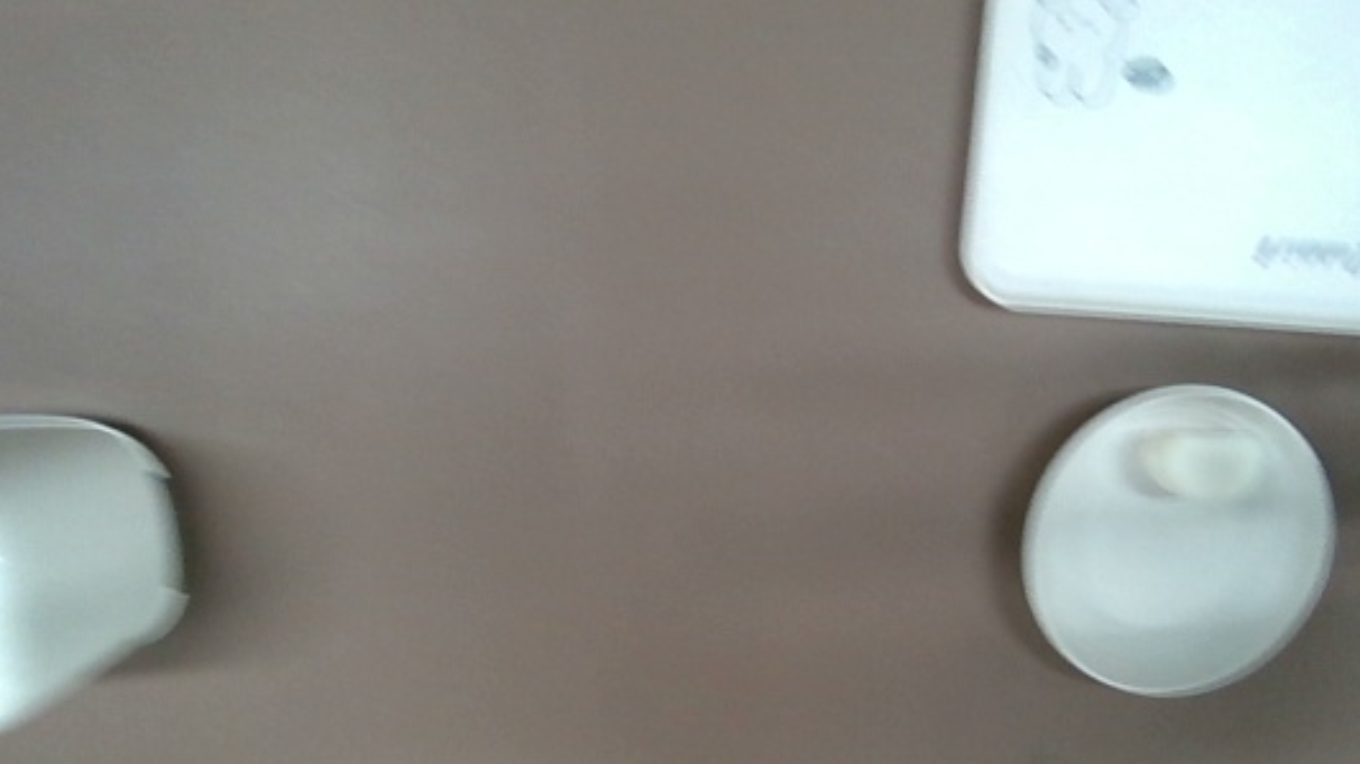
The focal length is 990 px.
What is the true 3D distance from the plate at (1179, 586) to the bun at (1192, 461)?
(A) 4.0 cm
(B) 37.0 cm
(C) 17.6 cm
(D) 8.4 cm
D
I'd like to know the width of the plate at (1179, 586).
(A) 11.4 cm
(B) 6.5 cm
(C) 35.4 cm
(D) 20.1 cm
D
